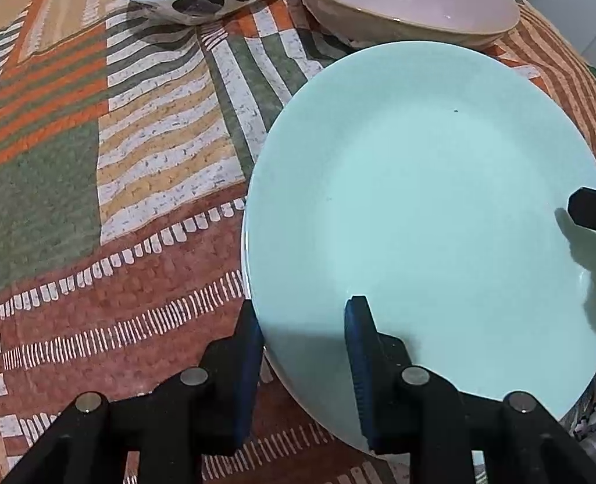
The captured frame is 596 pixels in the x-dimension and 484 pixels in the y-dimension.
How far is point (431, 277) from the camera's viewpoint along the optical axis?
0.134 meters

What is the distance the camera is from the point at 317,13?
0.577 feet

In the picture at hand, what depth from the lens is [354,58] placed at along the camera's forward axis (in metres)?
0.135

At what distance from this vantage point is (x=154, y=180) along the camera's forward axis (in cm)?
17.6

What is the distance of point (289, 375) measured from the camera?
0.107m

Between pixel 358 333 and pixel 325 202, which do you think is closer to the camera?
pixel 358 333

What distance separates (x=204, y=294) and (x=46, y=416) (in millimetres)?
117

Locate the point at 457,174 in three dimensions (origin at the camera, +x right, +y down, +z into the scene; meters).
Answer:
(0.071, -0.029, 0.145)

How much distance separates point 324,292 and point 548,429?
83mm

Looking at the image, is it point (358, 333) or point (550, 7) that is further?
point (550, 7)

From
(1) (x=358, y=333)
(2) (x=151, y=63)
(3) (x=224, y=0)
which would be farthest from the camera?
(2) (x=151, y=63)

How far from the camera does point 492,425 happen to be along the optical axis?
65 millimetres

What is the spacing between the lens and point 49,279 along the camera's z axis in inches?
6.43

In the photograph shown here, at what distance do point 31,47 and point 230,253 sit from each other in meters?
0.295

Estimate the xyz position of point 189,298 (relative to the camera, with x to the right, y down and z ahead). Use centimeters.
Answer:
(-5.0, 2.7, 16.0)

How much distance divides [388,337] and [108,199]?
0.525 ft

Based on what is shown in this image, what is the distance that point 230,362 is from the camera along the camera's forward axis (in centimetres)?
8.8

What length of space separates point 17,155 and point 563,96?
40.3 centimetres

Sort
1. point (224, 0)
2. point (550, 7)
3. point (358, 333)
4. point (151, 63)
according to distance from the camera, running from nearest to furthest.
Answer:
point (358, 333) → point (224, 0) → point (151, 63) → point (550, 7)

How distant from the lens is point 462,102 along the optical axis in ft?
0.491

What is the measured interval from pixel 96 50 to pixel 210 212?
0.623 ft

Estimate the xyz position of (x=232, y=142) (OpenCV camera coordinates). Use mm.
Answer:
(-33, -50, 172)

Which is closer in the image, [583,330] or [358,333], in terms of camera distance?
[358,333]
